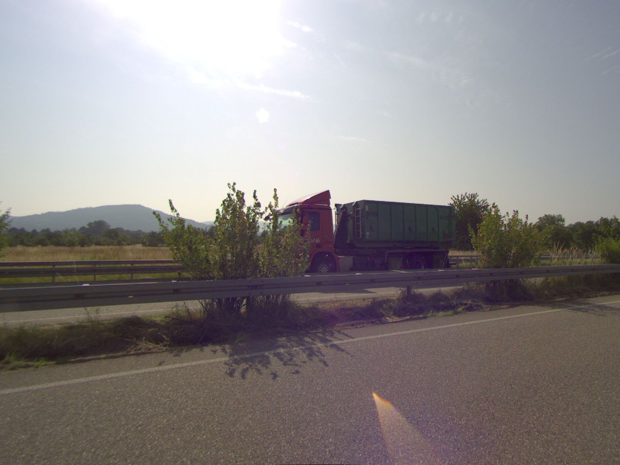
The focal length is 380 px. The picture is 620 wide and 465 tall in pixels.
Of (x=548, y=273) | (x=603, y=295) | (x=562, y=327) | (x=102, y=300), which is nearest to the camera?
(x=102, y=300)

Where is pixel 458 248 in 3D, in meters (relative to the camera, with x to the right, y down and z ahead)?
(7.35, 0.74, 18.74)

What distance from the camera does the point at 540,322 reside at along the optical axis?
22.0 feet

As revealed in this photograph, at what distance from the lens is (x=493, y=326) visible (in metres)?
6.30

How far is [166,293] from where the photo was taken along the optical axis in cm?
612

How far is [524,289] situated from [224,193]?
28.8 feet

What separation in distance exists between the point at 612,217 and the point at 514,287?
841cm

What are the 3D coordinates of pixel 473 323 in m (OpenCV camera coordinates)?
(2.81, 1.50, 6.47)

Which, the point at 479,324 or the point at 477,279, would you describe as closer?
the point at 479,324

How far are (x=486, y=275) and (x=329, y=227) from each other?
21.8ft

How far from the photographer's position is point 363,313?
791cm

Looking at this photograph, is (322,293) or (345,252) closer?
(322,293)

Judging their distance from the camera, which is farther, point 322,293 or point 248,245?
point 322,293

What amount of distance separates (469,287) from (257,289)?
605 cm

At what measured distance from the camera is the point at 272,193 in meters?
7.21

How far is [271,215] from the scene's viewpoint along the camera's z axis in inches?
284

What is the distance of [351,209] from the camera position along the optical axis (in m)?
15.7

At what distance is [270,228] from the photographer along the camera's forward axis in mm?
7120

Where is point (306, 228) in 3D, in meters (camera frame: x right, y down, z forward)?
(-0.07, -0.07, 7.68)

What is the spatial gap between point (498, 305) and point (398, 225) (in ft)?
28.4

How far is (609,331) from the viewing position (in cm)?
600

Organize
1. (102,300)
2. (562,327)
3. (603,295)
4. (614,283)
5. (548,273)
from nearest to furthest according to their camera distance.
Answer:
(102,300)
(562,327)
(603,295)
(548,273)
(614,283)

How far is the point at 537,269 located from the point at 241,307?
899cm
